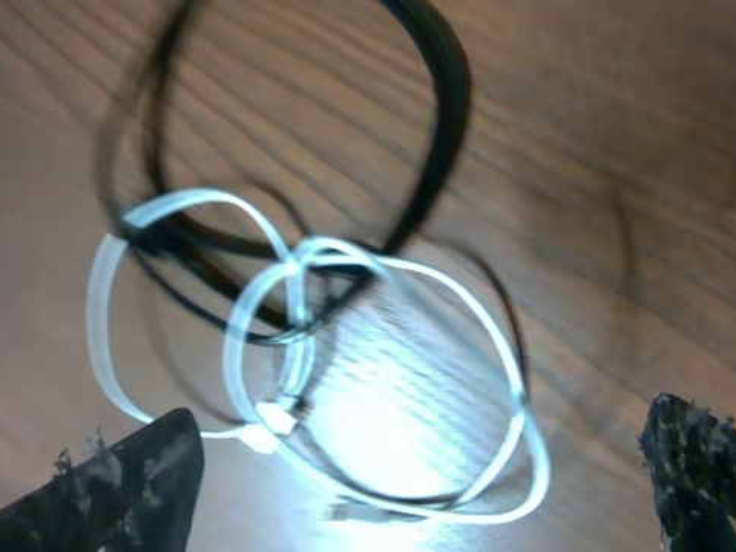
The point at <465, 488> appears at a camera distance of 18.6 cm.
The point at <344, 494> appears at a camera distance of 20.9 cm.
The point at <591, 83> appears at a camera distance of 15.4 cm.
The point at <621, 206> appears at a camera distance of 15.4 cm.
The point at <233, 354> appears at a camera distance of 22.5 cm.
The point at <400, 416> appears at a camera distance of 19.4 cm.
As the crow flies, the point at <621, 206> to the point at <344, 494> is 15.6 cm.
